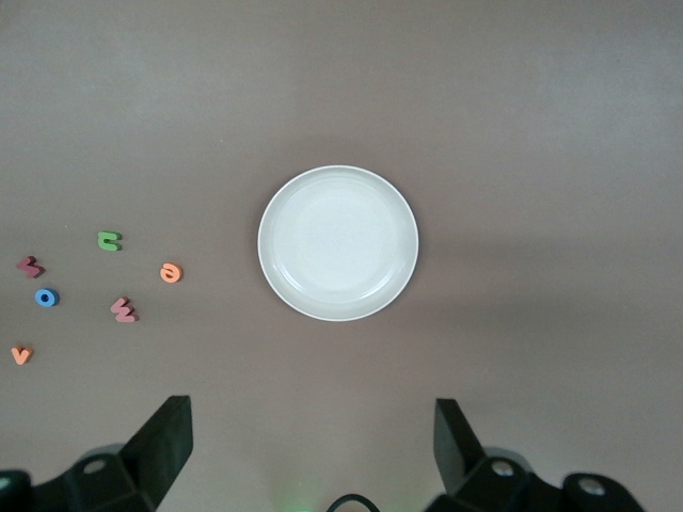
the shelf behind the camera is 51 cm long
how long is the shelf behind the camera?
51 cm

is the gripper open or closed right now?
it's open

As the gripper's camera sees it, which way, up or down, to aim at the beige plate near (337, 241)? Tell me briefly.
It's up.

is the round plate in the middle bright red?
no, it's white

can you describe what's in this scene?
a plain white plate sits near the middle of a greyish-beige surface, with nothing on it. a handful of small colorful letter-shaped pieces in green, orange, blue and reddish tones are scattered to its left. two black gripper fingers show at the bottom of the view.

